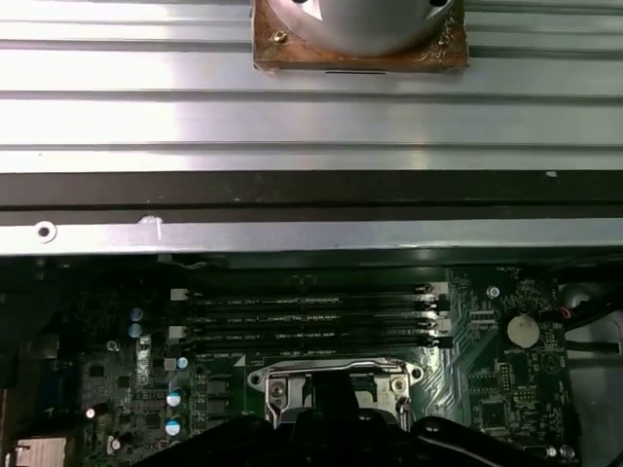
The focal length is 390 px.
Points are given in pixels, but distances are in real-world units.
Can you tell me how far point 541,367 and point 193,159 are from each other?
26.0 cm

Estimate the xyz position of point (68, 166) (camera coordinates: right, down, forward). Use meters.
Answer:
(-0.163, -0.048, 0.259)

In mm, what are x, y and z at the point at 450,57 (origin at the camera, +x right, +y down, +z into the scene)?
(102, -131, 279)

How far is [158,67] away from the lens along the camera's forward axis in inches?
10.81

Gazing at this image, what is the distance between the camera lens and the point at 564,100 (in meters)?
0.29

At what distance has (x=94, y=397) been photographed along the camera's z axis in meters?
0.22

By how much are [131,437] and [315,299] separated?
0.420 ft

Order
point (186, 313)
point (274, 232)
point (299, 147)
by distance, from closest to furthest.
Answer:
point (274, 232)
point (186, 313)
point (299, 147)

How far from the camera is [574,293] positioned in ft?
0.84

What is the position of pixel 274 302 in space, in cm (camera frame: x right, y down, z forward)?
(-2.0, 3.8, 22.9)

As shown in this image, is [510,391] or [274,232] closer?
[274,232]

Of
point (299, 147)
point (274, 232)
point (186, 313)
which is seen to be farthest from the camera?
point (299, 147)

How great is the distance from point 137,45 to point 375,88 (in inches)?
6.89

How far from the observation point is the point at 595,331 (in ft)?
0.84

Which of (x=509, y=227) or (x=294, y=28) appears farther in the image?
(x=294, y=28)

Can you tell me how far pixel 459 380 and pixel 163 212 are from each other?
0.685ft

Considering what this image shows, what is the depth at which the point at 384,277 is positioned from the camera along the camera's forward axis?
234mm

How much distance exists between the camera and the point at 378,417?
11.1cm

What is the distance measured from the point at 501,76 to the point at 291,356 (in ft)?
0.83

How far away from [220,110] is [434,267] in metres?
0.18

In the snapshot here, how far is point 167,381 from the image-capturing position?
219 millimetres

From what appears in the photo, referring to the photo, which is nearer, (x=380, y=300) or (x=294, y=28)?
(x=380, y=300)

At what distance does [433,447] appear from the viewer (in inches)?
3.98
